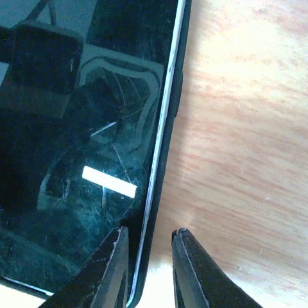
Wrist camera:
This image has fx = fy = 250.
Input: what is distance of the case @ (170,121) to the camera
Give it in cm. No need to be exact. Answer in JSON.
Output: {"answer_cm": 10}
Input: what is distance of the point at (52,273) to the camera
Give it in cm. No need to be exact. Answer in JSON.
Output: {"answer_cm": 11}
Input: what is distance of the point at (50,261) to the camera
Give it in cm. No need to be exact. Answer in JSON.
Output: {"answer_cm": 11}
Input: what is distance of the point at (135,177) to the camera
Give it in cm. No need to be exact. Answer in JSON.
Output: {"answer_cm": 10}
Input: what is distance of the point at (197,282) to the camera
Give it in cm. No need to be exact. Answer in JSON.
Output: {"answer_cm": 6}
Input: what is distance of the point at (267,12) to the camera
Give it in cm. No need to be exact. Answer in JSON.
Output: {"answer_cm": 9}
